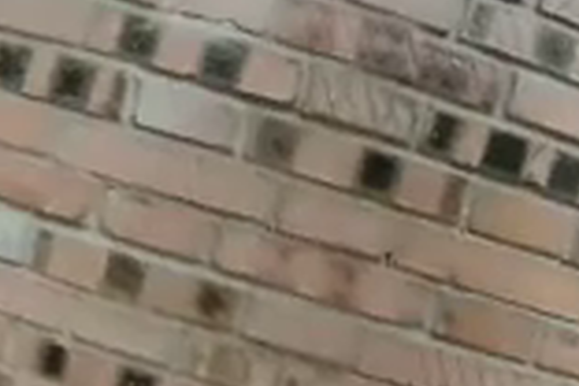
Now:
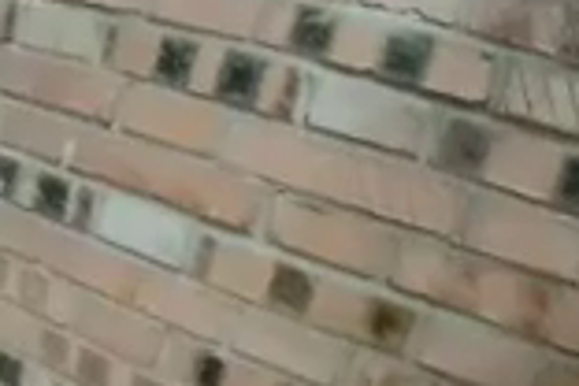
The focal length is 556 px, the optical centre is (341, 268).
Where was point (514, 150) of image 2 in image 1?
[318, 144]
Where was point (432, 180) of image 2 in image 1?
[247, 171]
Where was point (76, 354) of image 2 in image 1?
out of view
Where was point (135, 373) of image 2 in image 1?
out of view
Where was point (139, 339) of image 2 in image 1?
out of view
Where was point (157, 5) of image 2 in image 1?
out of view
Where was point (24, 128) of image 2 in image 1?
out of view
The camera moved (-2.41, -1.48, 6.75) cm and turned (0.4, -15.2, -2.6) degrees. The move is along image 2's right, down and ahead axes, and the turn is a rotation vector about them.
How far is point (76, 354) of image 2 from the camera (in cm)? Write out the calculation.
Same point in image 1: out of view, so can't triangulate
Estimated depth ≈ 61.9 cm
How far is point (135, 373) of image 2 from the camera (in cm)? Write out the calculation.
Same point in image 1: out of view, so can't triangulate
Estimated depth ≈ 60.2 cm
